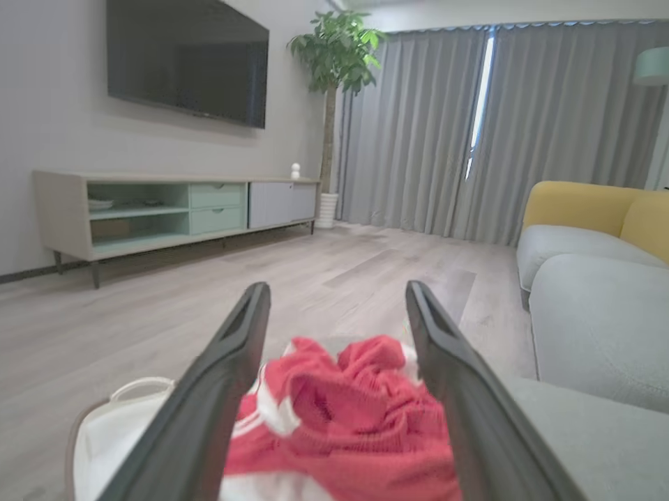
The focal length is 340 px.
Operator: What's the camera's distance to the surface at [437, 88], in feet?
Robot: 11.7
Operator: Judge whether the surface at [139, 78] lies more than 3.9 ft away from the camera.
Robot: Yes.
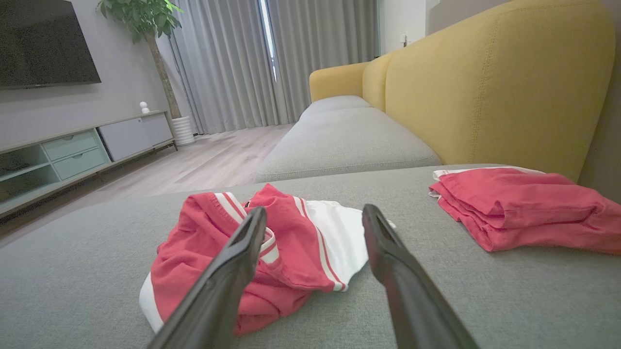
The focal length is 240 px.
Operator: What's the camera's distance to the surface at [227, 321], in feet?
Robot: 0.2
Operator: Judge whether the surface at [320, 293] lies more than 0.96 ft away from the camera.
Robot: No.
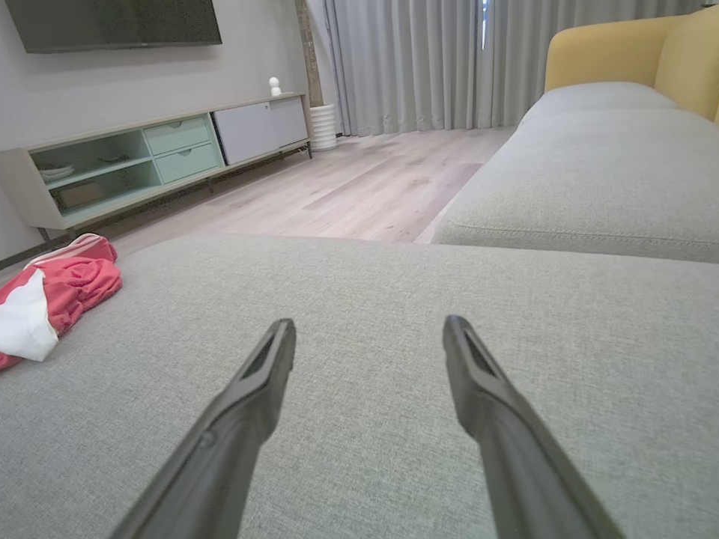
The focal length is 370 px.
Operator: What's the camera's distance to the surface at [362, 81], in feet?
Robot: 12.5
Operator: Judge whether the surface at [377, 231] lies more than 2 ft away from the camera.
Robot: Yes.
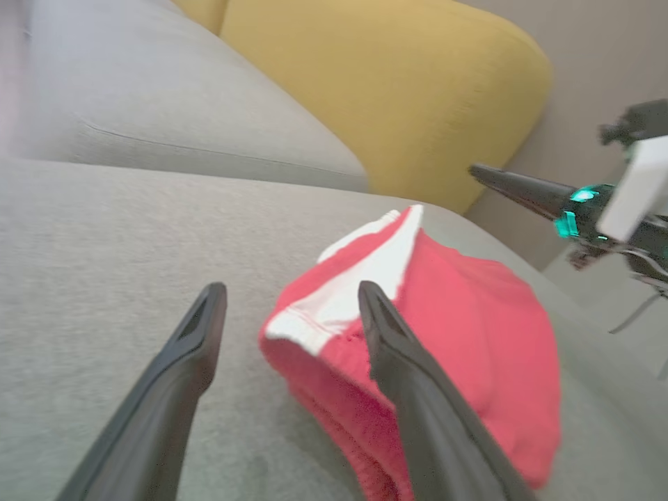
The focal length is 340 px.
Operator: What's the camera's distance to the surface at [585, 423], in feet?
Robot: 0.9
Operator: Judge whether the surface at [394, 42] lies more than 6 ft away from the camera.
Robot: No.
